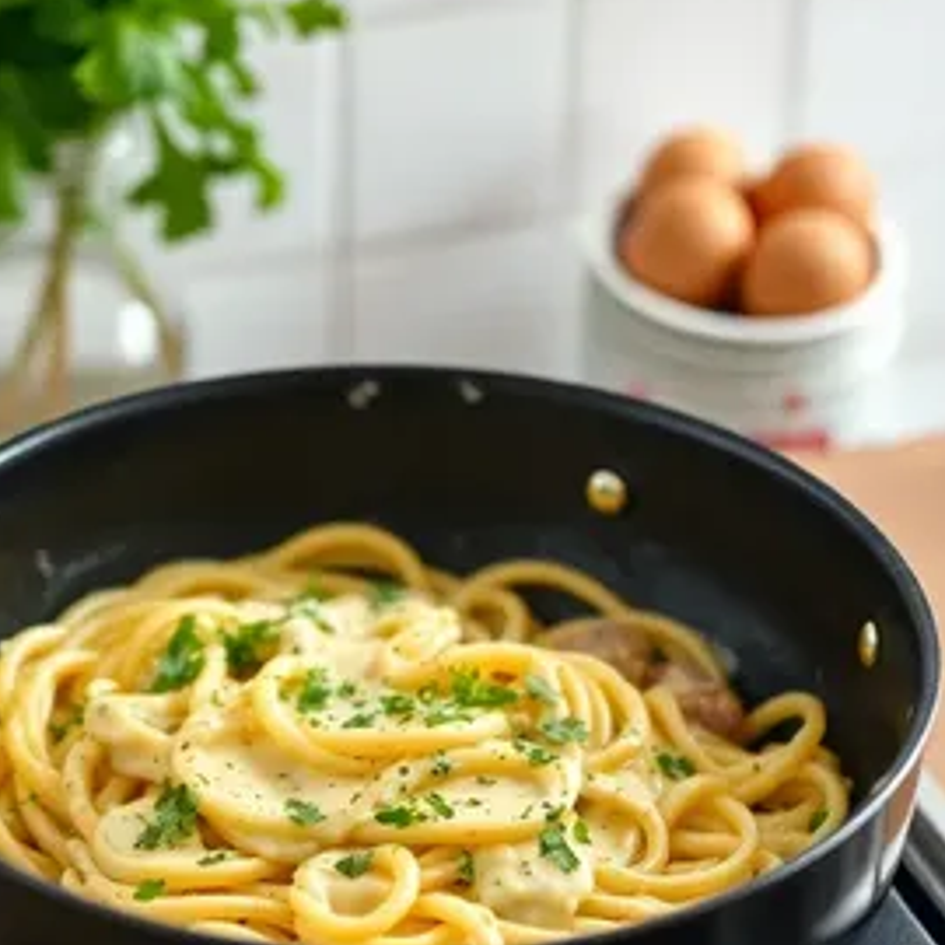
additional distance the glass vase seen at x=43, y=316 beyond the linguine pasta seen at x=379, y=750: 28 cm.
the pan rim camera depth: 144 cm.
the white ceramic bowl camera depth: 165 cm.
